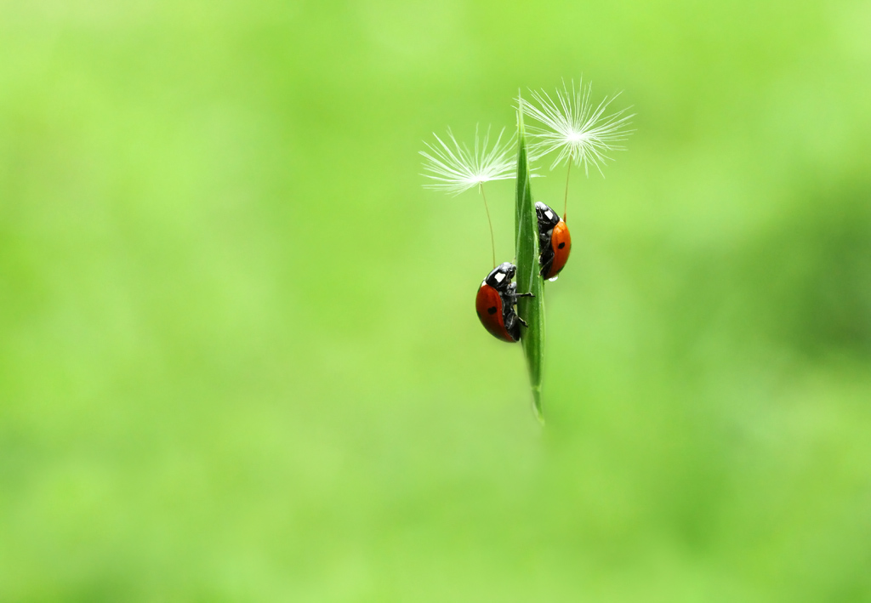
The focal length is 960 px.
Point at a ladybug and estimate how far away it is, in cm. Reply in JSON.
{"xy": [500, 304], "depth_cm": 8.9}
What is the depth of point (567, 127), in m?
0.093
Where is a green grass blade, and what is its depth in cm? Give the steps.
Location: (530, 275)
Opposite edges: (521, 105), (543, 421)
Apparent size = √((543 − 521)² + (421 − 105)²) = 317 px
True size ≈ 2.5 cm
Distance from the camera = focal length × true size / apparent size = 960 × 2.5 / 317 = 7.6 cm
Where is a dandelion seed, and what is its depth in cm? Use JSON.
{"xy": [469, 167], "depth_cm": 9.5}
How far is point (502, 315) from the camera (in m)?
0.089
